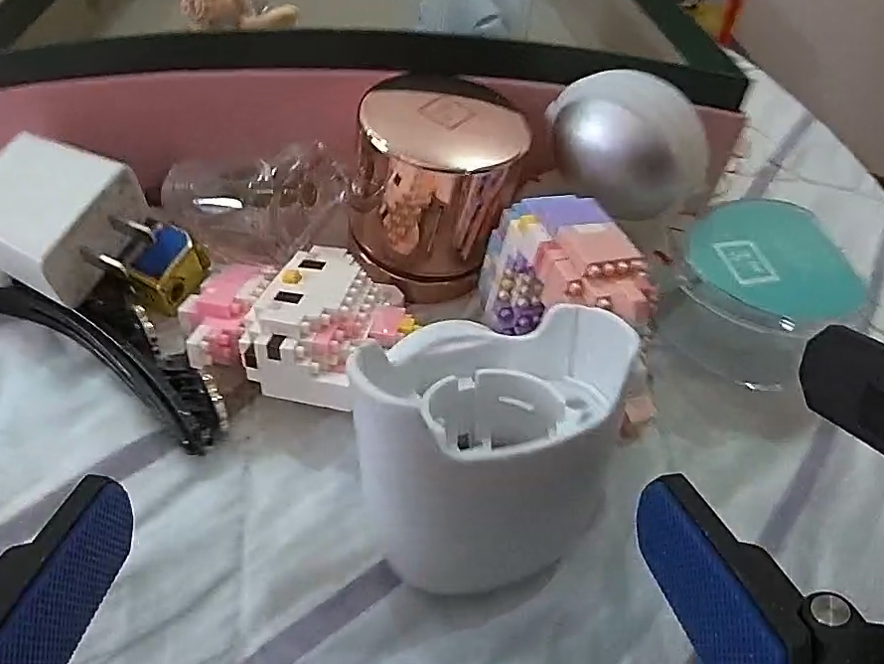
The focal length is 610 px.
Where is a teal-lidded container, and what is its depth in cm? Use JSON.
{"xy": [760, 279], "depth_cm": 14.1}
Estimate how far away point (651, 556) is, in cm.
9.9
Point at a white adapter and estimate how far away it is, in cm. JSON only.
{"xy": [48, 207], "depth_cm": 14.3}
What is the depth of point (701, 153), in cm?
14.8
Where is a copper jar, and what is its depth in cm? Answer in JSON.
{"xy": [445, 149], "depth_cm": 14.5}
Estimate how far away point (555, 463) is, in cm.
9.9
